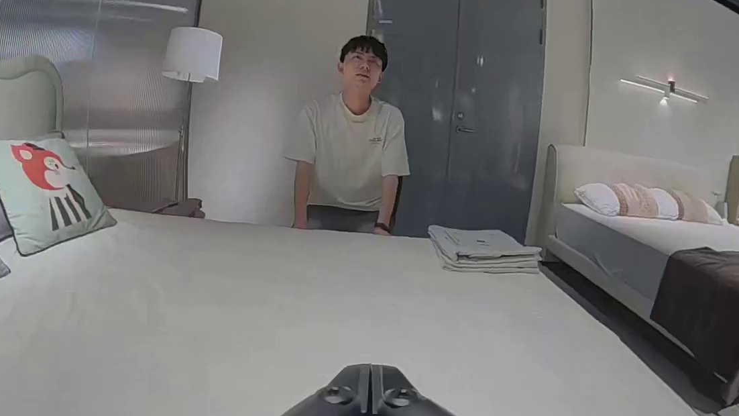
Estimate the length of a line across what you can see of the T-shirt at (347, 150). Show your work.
Real size ~ 46.9 cm
Opposite edges: (289, 143), (407, 159)
Size in pixels = sqrt((407 - 289)**2 + (159 - 143)**2) = 119 px
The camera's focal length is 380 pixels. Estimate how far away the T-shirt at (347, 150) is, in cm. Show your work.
Depth = focal length * real size / size in pixels = 380 * 46.9 / 119 = 149.8 cm
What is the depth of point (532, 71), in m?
2.779
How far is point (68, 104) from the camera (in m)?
1.396
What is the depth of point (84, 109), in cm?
153.6
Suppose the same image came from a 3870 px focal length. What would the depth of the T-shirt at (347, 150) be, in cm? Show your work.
Depth = focal length * real size / size in pixels = 3870 * 46.9 / 119 = 1525.2 cm
